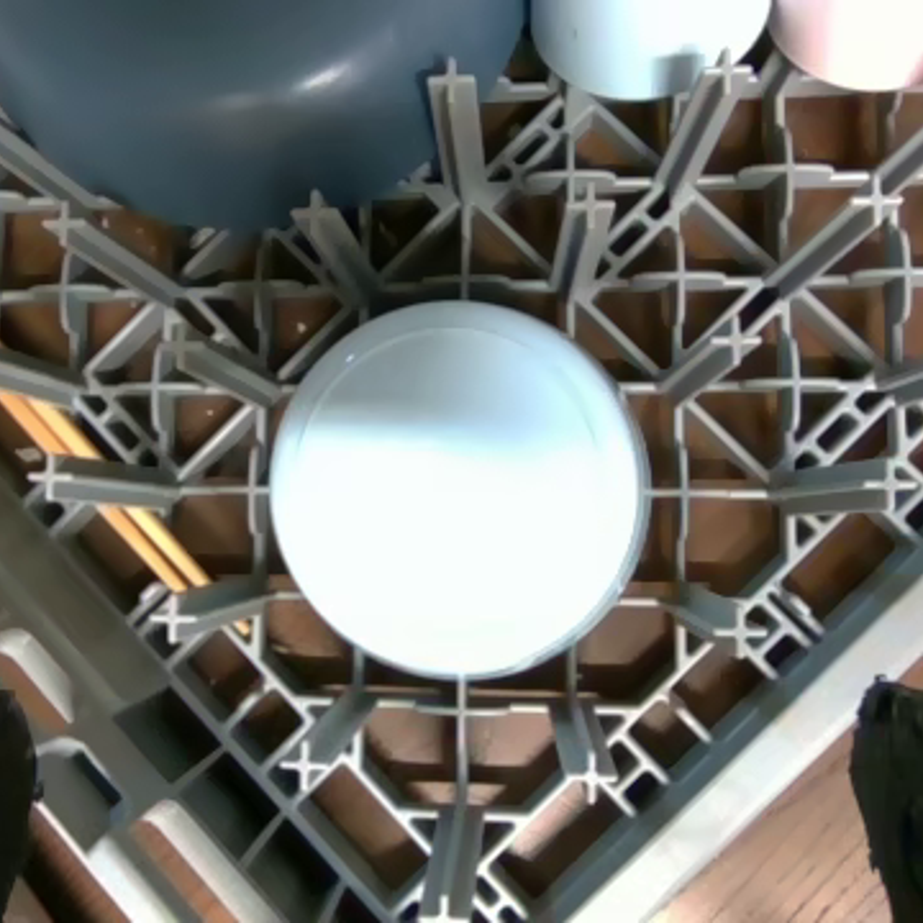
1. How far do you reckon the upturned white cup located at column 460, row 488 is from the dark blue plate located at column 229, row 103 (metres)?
0.124 metres
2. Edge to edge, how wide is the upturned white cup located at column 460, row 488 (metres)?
0.101 metres
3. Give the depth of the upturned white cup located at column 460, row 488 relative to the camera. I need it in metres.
0.219 metres
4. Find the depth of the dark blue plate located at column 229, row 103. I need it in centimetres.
22.9 centimetres
